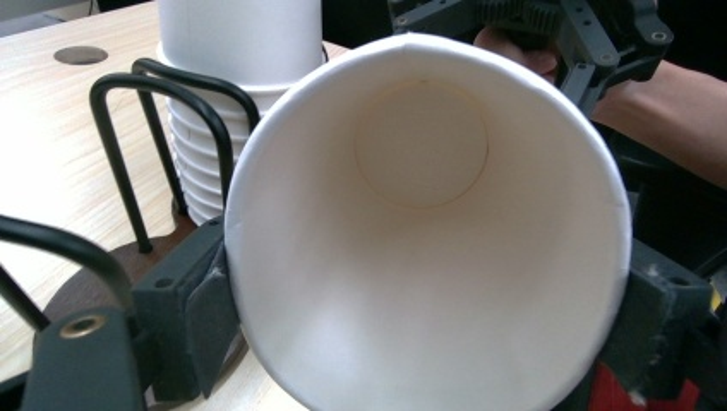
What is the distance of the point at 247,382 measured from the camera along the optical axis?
7.89 inches

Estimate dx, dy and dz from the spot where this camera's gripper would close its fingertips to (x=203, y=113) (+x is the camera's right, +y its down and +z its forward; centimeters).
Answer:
(-7.7, -4.6, 4.1)

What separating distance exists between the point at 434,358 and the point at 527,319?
0.023m

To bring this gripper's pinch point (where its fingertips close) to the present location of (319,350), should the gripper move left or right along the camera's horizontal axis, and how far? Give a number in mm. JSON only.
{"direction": "left", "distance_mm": 20}

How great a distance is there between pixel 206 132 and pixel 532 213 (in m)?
0.168

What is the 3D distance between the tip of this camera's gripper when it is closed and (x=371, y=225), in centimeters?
0.8

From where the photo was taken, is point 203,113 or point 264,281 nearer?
point 264,281

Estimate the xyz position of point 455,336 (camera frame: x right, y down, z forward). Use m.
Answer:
(0.022, 0.032, 0.090)

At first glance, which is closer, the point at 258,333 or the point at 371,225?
the point at 258,333

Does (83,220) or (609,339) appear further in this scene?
(83,220)

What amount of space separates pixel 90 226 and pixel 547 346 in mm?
287

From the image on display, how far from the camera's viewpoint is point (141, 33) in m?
0.476

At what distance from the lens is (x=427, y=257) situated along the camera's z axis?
10.7cm

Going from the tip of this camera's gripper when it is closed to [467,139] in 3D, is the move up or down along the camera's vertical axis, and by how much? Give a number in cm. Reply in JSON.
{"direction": "up", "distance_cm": 2.7}

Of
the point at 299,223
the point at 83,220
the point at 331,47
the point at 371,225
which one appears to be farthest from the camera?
the point at 331,47

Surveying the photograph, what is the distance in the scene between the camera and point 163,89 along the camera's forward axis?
15.9 centimetres

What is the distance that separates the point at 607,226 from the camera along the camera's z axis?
0.207 ft

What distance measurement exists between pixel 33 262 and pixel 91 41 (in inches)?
13.34

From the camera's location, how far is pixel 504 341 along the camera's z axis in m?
0.084

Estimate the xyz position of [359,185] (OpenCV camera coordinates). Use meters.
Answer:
(-0.001, -0.006, 0.118)

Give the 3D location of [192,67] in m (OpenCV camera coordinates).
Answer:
(-0.080, -0.065, 0.174)

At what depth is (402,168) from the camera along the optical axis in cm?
12.1

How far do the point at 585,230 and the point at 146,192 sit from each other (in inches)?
11.82

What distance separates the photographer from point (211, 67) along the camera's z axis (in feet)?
0.567

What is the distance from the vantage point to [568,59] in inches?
6.81

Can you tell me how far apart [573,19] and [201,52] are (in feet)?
0.557

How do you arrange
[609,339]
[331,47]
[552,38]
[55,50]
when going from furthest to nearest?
[331,47], [55,50], [552,38], [609,339]
